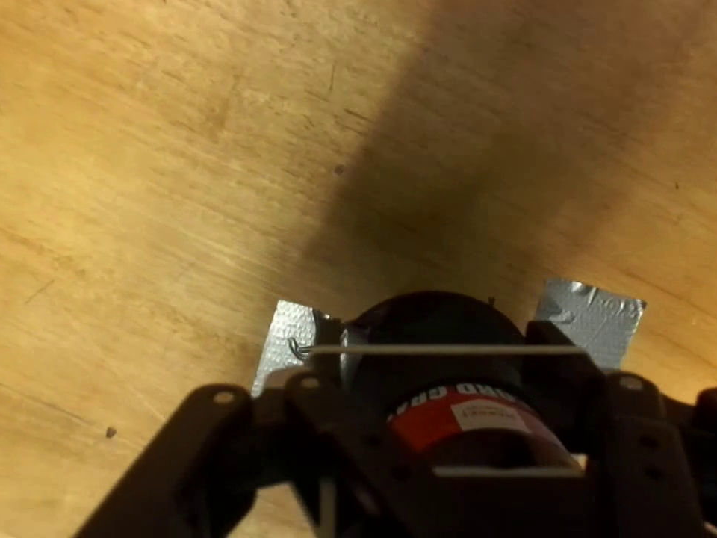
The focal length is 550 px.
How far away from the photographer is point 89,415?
258 mm

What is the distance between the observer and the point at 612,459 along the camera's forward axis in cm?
9.3

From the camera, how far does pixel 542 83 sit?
0.762ft

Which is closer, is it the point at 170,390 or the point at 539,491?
the point at 539,491

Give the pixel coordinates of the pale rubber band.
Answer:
[451, 349]

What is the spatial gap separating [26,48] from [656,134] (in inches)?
10.44

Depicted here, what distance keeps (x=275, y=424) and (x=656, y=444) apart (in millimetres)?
71

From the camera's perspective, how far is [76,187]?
0.766 feet

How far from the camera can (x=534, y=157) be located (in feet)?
0.79

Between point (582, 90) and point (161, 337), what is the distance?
0.702 ft

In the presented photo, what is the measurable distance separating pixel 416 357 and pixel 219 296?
0.10 meters

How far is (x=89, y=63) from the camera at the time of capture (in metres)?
0.22

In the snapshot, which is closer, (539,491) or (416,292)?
(539,491)

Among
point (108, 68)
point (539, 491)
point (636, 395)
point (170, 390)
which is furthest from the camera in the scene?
point (170, 390)

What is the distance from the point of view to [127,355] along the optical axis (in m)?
0.25

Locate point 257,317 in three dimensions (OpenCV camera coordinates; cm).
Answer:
(-4.7, 2.2, 25.1)

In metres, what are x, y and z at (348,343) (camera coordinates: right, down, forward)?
(-0.005, 0.033, 0.245)

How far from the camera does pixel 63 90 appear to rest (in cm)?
22.4
